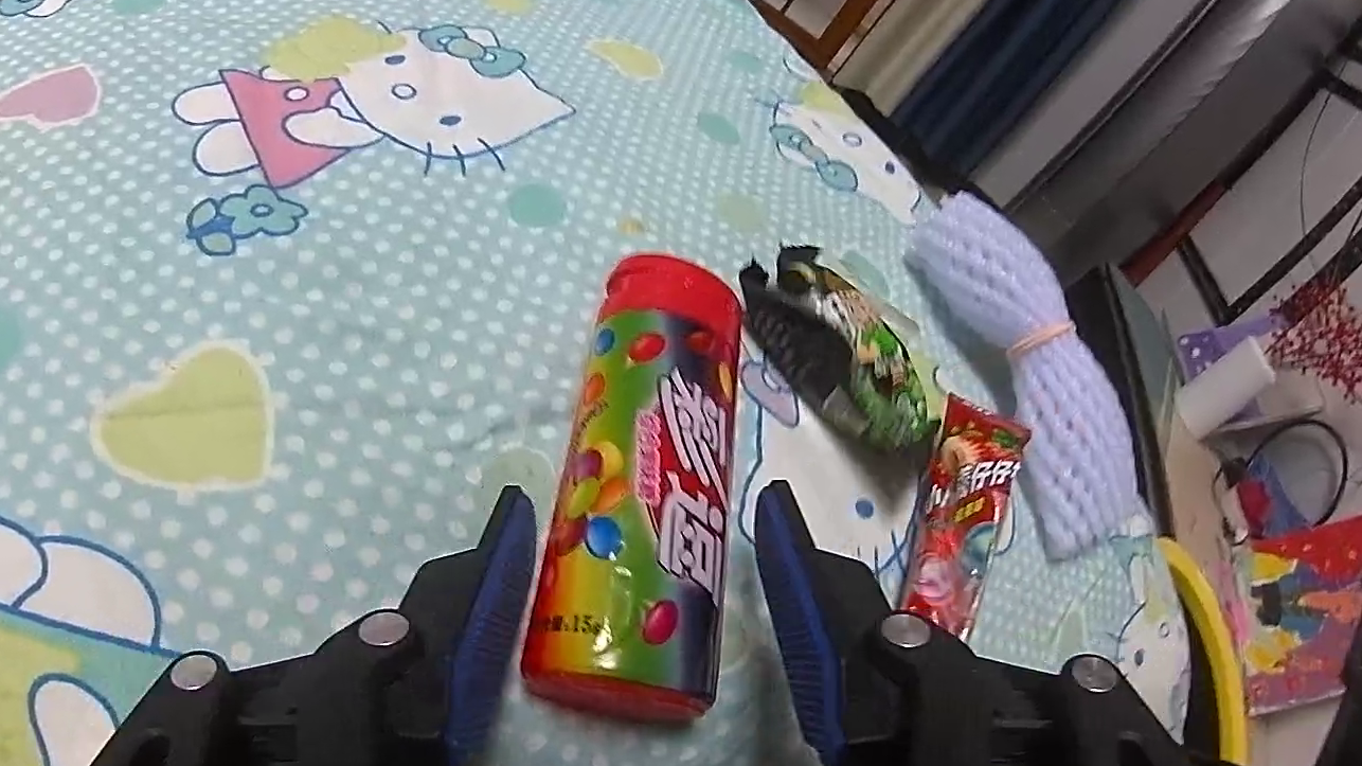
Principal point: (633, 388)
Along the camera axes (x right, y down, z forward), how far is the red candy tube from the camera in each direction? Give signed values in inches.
0.0, 0.9, 4.3

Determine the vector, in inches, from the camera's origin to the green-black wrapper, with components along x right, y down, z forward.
2.2, -0.1, 6.4

